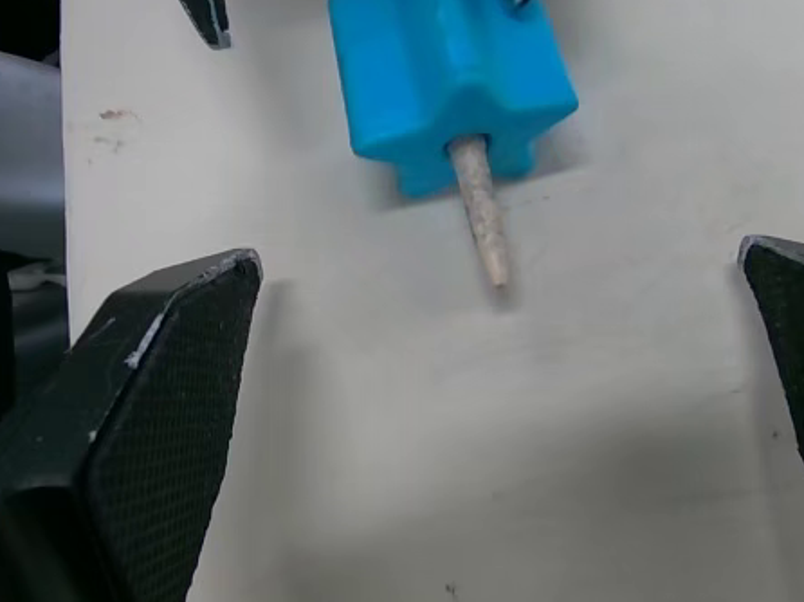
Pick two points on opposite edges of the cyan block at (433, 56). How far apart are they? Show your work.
Real size: about 3.3 cm
Endpoints: (341, 75), (553, 32)
Size in pixels = sqrt((553 - 341)^2 + (75 - 32)^2) = 216 px
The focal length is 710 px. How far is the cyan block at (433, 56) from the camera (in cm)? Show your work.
Distance = focal length * real size / size in pixels = 710 * 3.3 / 216 = 10.8 cm
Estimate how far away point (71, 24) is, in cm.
14.2
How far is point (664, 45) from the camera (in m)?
0.12
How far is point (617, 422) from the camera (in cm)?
10.1
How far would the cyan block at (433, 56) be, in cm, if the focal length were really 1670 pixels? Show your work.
Distance = focal length * real size / size in pixels = 1670 * 3.3 / 216 = 25.5 cm
